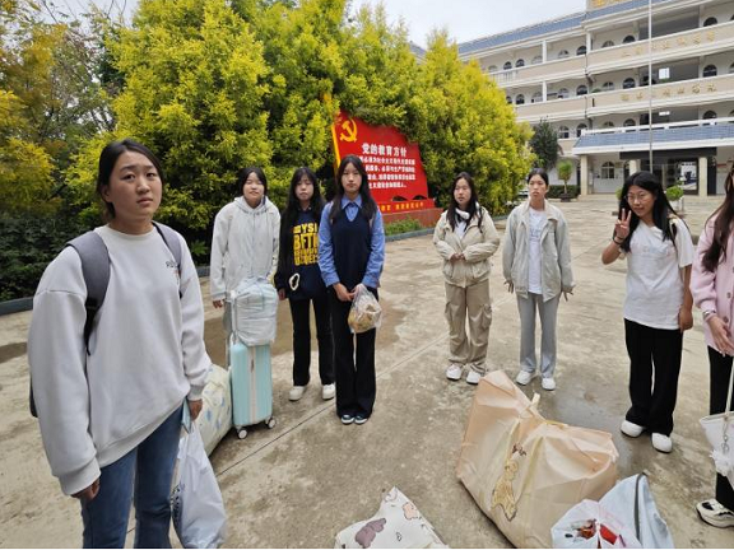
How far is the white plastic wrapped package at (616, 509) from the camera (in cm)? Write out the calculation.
Edge pixels: (551, 535), (672, 535)
Actual size ≈ 38.5 cm
Size in pixels = 672 − 551 = 121 px
Focal length ≈ 400 px
Distance from the camera = focal length × actual size / size in pixels = 400 × 38.5 / 121 = 127.3 cm
